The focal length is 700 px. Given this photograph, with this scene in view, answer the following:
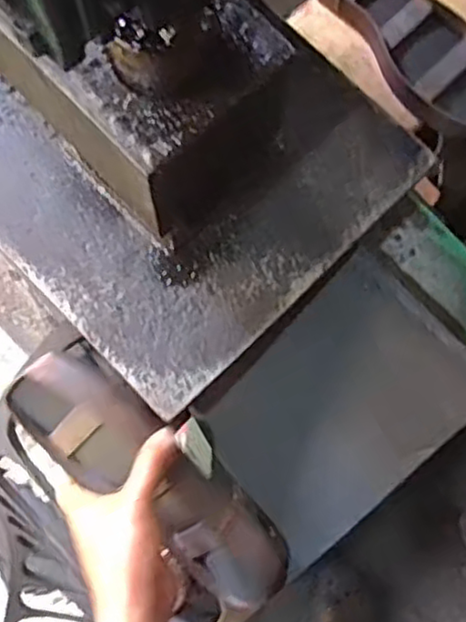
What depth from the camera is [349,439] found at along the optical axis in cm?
59.6

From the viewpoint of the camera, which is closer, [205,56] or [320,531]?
[205,56]

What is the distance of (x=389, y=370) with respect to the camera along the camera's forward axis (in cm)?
57.0

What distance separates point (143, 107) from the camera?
1.355ft

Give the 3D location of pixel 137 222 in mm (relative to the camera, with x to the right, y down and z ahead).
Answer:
(-73, -68, 537)

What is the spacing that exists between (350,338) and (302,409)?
0.262ft

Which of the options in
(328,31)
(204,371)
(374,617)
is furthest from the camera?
(374,617)

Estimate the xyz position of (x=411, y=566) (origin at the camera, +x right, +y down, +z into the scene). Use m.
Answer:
(0.328, 0.468, 1.274)

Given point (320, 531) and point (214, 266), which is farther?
point (320, 531)

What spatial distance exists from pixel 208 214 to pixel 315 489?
257mm

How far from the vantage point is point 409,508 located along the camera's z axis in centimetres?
131.4

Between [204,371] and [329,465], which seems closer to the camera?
[204,371]

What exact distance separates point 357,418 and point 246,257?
0.565 feet

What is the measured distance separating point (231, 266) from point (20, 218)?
16.5cm

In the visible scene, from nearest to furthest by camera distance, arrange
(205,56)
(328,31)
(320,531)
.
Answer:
(205,56) < (320,531) < (328,31)

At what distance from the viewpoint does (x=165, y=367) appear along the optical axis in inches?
20.25

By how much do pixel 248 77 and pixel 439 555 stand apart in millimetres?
1115

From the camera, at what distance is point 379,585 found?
1.254 metres

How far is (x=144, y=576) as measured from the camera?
45.8 centimetres

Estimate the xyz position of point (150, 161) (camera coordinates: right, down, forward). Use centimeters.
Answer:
(-4.7, -8.6, 40.4)

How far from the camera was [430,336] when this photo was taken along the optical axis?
0.543 metres

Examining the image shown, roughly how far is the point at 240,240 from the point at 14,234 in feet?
0.565

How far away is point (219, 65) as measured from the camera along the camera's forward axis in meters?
0.412
